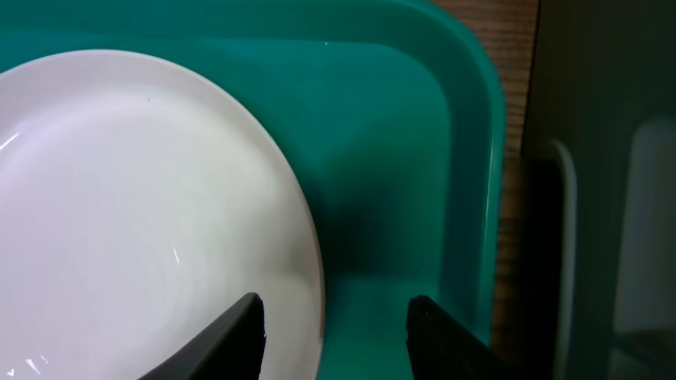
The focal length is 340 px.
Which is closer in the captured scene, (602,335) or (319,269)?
(602,335)

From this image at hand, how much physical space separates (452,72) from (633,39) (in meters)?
0.054

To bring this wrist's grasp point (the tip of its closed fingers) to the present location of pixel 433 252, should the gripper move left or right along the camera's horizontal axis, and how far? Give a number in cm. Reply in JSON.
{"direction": "right", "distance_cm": 3.9}

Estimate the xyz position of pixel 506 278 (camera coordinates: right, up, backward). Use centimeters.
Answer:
(6.4, -3.3, -12.7)

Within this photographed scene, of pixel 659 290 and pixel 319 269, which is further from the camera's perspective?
pixel 319 269

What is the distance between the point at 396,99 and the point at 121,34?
12.7cm

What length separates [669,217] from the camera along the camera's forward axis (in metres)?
0.073

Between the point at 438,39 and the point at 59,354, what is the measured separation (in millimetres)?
195

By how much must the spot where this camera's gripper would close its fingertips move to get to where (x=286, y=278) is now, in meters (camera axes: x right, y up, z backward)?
(-0.018, 0.001, -0.035)

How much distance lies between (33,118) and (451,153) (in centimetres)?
17.3

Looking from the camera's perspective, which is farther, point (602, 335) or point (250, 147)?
point (250, 147)

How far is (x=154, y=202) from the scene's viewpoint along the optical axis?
0.450 ft

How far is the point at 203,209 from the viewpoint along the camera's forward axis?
13.5cm

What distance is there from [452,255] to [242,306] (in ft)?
0.264

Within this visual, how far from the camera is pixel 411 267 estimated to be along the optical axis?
0.438 feet

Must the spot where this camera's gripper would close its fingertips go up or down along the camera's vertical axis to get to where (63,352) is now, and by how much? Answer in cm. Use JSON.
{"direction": "down", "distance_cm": 3.1}

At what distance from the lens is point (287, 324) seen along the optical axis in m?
0.129

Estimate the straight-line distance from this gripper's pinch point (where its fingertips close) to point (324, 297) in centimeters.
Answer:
3.5

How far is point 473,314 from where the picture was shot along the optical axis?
0.389 feet

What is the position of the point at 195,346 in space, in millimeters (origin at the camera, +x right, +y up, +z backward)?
(-26, -30, -64)

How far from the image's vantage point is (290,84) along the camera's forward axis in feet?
0.472

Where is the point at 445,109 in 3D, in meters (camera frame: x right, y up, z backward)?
(0.044, 0.031, -0.135)

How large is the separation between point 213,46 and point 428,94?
0.094 meters

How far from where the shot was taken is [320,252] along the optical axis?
13.8cm

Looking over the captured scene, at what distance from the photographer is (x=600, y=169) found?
90mm
